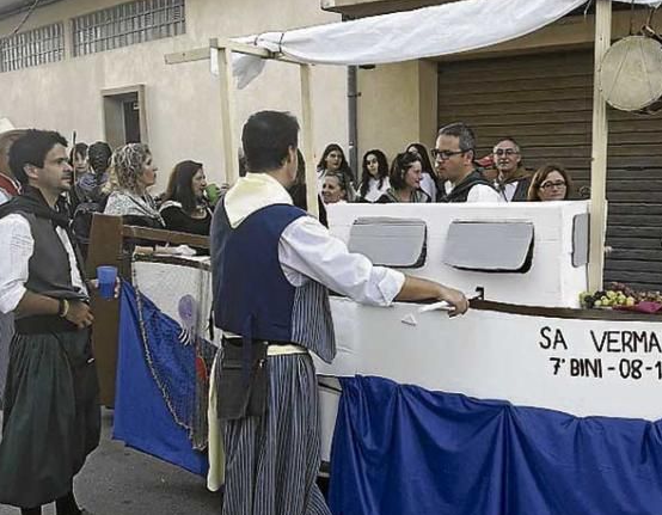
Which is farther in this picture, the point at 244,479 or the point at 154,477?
the point at 154,477

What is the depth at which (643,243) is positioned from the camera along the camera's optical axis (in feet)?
29.0

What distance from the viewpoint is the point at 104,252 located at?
5298mm

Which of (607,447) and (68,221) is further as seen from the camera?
(68,221)

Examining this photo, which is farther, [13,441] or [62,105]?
[62,105]

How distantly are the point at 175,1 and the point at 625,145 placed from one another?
6.84 meters

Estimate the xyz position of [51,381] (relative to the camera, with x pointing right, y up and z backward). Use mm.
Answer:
(-1162, -521, -3854)

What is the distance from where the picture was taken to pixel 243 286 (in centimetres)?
323

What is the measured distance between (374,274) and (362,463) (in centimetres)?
100

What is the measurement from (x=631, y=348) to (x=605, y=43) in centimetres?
128

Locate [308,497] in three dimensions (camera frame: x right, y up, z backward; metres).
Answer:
(-0.08, -0.90, -3.38)

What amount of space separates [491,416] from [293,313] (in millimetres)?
859

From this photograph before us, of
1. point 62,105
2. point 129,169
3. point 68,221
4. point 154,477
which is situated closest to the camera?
point 68,221

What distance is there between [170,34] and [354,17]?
3.97m

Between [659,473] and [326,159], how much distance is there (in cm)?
602

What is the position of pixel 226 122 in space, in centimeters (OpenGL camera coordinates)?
(-60, 78, -541)

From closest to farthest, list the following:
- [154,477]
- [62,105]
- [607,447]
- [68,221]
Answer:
[607,447]
[68,221]
[154,477]
[62,105]

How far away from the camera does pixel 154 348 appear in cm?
480

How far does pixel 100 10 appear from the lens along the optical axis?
14.5 meters

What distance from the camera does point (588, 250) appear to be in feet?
12.7

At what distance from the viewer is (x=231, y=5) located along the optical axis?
1175 cm

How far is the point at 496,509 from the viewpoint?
11.0 ft

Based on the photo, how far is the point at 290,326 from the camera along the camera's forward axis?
10.7ft
